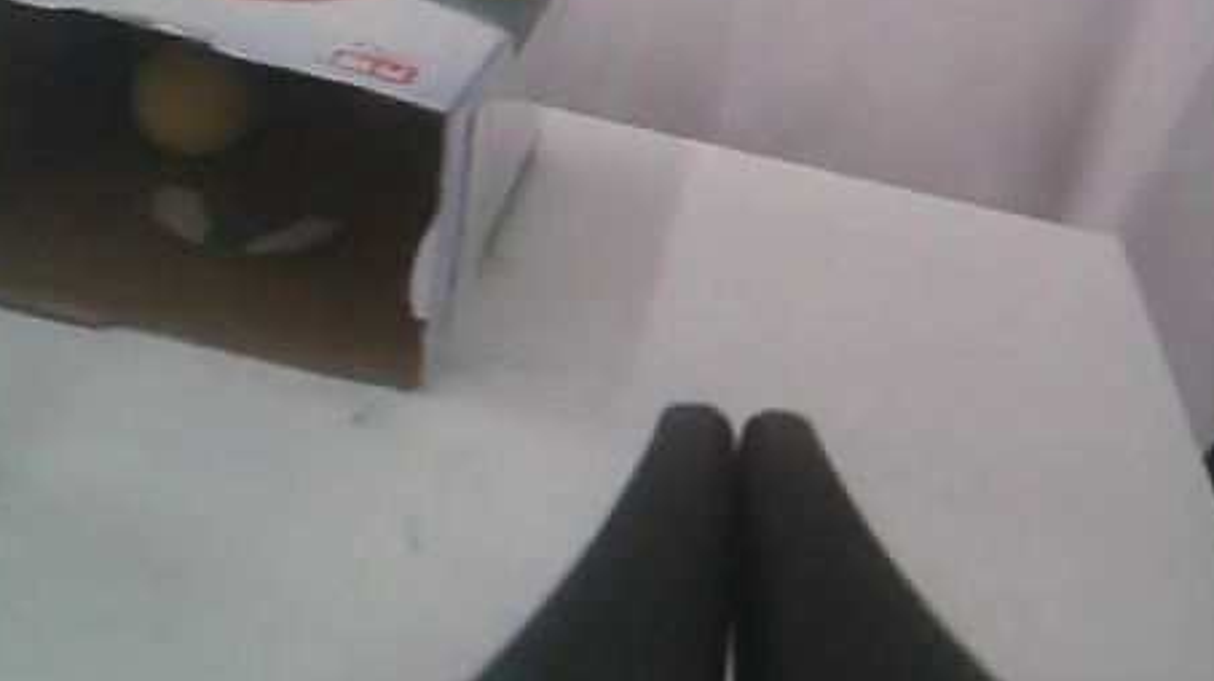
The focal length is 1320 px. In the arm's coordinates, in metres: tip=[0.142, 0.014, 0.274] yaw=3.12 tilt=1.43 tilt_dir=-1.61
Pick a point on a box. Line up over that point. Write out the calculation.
Box: pixel (379, 14)
Where the gripper would land: below the image
Error right in the image: about -0.118 m
Error up in the image: about 0.400 m
Image right, in the arm's axes = (cos(yaw), sin(yaw)) = (cos(3.12), sin(3.12)) = (-1.000, 0.022)
Image up, in the arm's axes = (-sin(yaw), cos(yaw)) = (-0.022, -1.000)
Move = error right * image right + error up * image up = -0.118 * (-1.000, 0.022) + 0.400 * (-0.022, -1.000) = (0.109, -0.403) m
New position = tip + move = (0.142, 0.014) + (0.109, -0.403) = (0.251, -0.389) m
Length of the move = sqrt(0.109^2 + (-0.403)^2) = 0.417 m
Lined up before the move (within 0.02 m)? 0.417 >= 0.02, so no
